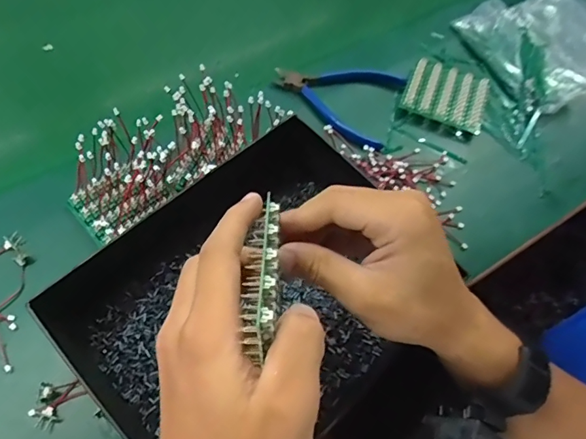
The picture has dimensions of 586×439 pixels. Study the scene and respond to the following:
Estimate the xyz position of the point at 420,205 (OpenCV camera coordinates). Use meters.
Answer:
(0.065, -0.007, 0.233)

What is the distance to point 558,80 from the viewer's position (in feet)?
1.773

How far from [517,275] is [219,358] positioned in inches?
27.54

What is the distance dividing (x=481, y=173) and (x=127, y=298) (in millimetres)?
364

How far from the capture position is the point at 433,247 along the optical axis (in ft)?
0.753

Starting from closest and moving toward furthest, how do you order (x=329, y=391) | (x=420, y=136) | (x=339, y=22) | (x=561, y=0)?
(x=329, y=391) → (x=420, y=136) → (x=561, y=0) → (x=339, y=22)

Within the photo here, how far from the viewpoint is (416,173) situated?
18.24 inches

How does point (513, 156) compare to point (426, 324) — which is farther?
point (513, 156)

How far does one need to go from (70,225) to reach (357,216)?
1.002 feet

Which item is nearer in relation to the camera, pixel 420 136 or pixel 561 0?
pixel 420 136

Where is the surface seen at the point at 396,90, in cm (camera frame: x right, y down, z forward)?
(11.8, -14.8, 52.7)

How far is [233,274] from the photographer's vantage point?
20.0 cm

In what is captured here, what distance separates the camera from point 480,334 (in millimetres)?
253

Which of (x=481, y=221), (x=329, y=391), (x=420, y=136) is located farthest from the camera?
(x=420, y=136)

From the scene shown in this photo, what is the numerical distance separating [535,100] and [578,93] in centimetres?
5.8

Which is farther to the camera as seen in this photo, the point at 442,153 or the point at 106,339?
the point at 442,153

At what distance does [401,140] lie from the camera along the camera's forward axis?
1.609 feet

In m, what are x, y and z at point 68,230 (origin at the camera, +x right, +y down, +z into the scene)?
(-0.205, 0.010, 0.420)

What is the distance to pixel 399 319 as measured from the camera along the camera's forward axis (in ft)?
0.780

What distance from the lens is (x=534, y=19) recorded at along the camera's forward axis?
600mm

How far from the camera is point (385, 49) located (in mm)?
1120

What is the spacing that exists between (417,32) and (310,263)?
953 millimetres

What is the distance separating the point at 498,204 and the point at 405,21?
2.335 ft
